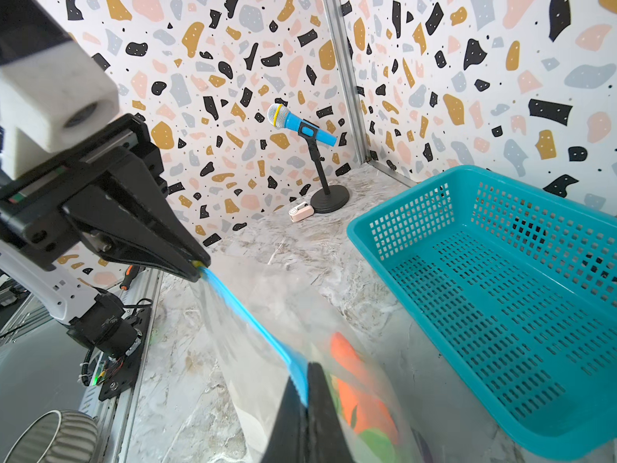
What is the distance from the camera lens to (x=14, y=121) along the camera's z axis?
0.097 meters

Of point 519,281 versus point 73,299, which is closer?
point 519,281

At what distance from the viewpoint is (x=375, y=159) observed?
2.834 feet

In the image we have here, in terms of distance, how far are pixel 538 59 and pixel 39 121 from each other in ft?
1.635

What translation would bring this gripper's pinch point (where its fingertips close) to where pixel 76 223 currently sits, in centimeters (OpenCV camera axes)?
(-13.4, -5.4, 5.6)

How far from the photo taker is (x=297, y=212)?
711 mm

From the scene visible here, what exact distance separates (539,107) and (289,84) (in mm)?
579

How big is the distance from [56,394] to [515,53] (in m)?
1.002

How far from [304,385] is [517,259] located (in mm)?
479

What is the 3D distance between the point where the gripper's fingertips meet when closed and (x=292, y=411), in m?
0.025

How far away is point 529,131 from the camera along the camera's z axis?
38.6 cm

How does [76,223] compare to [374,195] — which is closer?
[76,223]

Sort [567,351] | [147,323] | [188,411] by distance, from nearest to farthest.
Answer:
[567,351] < [188,411] < [147,323]

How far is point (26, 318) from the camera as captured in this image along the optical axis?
0.831 metres

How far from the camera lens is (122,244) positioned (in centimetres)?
18.3

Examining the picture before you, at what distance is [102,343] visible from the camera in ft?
1.672

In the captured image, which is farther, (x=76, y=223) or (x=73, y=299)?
(x=73, y=299)

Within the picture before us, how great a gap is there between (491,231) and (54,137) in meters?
0.553

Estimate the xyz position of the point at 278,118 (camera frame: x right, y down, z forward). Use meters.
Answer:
(-0.073, -0.250, 0.612)

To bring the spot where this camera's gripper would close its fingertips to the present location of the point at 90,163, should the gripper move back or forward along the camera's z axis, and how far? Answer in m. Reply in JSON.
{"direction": "forward", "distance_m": 0.060}

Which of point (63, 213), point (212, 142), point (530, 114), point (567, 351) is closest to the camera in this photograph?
point (63, 213)

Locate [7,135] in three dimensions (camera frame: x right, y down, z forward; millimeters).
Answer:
(-122, -36, 104)

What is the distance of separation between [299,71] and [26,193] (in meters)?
0.726

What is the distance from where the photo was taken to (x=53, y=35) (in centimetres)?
9.6

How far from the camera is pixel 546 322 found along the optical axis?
0.345 metres

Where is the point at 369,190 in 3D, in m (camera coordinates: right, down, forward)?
(0.167, -0.105, 0.715)

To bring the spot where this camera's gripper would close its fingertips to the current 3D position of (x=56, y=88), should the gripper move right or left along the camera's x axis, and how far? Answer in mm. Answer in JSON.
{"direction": "left", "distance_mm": 92}
